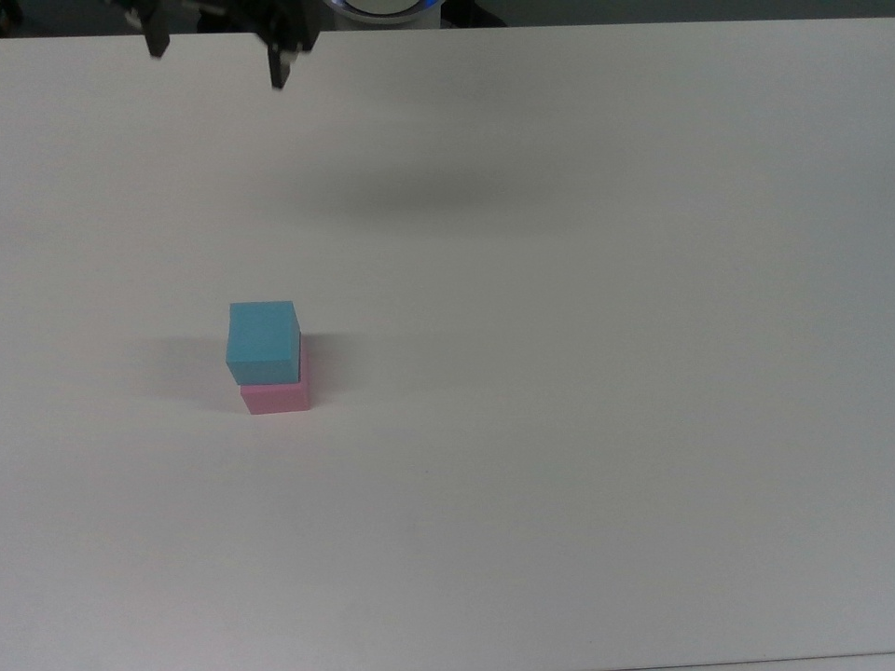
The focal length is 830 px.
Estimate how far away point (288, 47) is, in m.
0.571
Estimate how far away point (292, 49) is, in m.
0.586
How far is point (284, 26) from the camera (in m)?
0.567
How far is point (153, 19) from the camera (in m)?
0.583
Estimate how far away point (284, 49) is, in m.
0.574
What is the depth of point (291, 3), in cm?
53.1
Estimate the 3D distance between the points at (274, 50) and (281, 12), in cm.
2.6
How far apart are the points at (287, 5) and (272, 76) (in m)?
0.071
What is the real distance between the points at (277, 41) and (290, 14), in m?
0.028
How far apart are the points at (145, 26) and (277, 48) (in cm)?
9.9
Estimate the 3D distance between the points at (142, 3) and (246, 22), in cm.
7.8
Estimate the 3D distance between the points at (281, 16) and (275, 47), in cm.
2.2
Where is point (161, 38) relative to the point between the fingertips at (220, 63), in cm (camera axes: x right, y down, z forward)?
-4.1, -1.6, -0.7
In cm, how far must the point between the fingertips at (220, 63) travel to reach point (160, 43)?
4.4
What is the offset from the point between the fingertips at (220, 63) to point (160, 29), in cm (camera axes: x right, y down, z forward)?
-4.0, -2.1, -1.1
